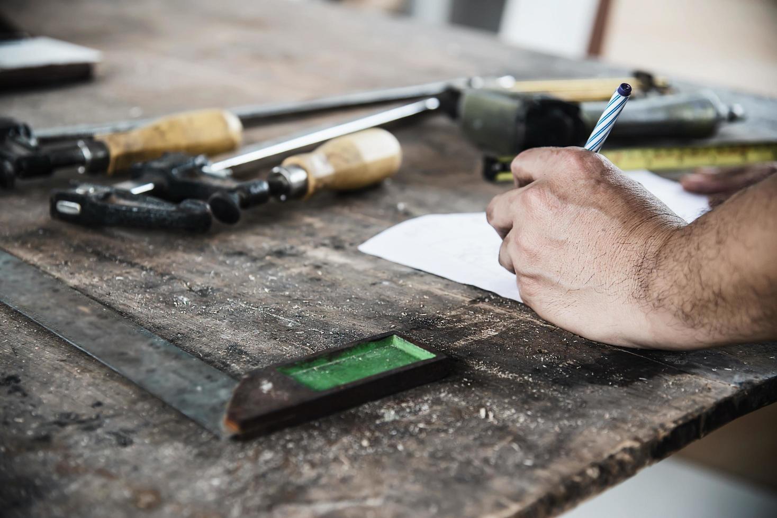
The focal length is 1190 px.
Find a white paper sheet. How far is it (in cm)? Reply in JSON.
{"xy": [482, 242], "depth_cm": 72.0}
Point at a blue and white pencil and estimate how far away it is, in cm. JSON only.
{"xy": [608, 118], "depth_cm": 62.4}
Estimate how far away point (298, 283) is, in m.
0.658
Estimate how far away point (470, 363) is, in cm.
58.6
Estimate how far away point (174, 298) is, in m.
0.632
